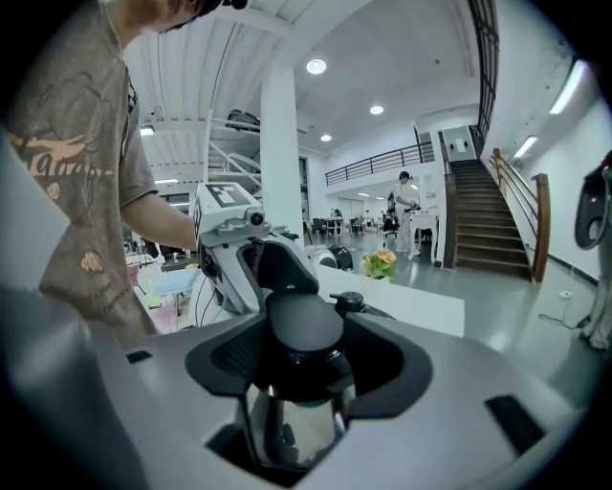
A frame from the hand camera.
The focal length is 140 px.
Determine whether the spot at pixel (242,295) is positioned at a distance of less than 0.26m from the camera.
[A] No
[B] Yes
B
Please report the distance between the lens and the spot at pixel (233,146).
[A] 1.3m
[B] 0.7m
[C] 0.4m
A
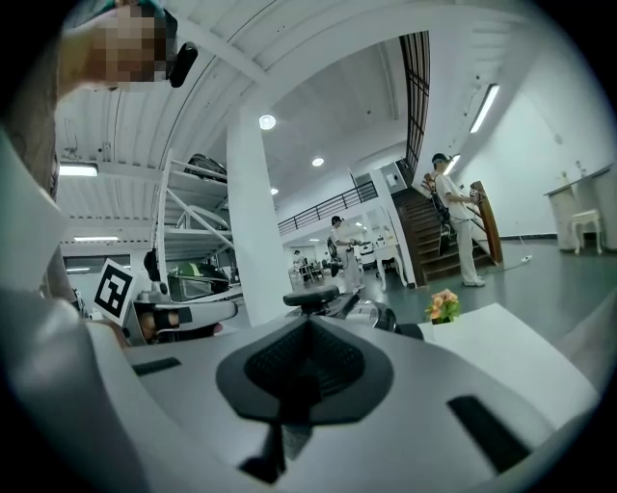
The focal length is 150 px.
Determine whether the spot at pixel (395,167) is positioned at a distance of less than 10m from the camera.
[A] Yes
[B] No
A
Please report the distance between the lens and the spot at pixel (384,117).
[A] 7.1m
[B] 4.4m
B
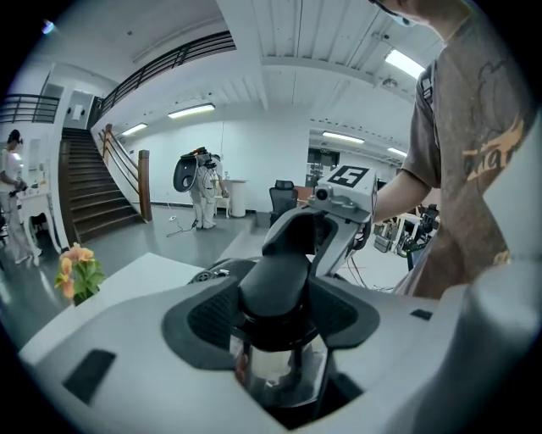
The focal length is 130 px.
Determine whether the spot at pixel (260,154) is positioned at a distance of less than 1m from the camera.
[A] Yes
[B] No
B
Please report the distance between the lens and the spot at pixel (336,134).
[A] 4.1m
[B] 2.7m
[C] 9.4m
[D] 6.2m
B
